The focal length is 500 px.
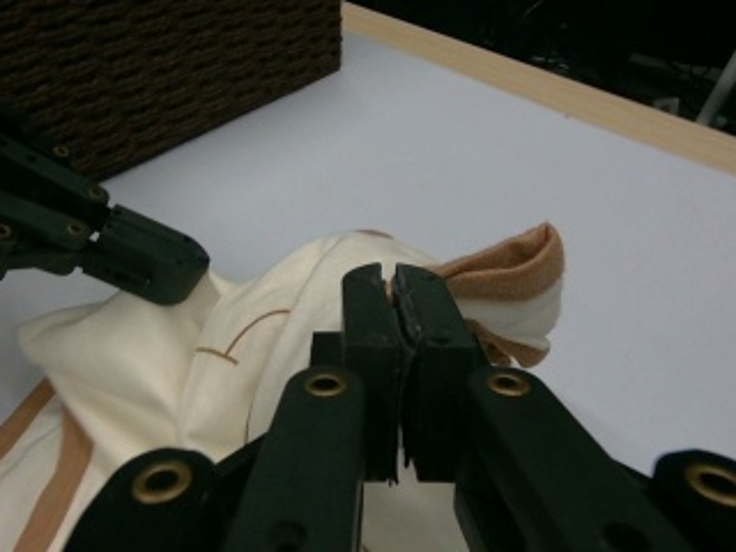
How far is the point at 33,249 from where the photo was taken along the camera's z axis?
0.540 ft

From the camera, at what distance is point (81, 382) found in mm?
194

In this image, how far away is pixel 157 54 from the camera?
0.30 m

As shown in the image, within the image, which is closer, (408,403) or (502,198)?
(408,403)

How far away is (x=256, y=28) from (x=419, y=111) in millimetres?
133

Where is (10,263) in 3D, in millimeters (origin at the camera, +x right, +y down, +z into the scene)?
(-122, -4, 163)

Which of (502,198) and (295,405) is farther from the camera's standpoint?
(502,198)

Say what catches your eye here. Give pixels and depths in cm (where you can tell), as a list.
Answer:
- brown cuff (516,261)
- raised cloth (148,355): 19.0 cm

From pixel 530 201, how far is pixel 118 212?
235 millimetres

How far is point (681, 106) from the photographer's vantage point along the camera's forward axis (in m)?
1.54

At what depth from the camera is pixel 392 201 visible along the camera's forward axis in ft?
1.02

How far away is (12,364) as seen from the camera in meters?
0.23

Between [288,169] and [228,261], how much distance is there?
0.09 meters

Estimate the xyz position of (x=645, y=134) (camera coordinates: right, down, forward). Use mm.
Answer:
(219, -112, 403)

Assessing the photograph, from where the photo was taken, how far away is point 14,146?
169mm

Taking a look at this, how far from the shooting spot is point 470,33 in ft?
5.51

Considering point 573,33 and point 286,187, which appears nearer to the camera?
point 286,187

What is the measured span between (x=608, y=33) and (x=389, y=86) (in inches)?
60.38
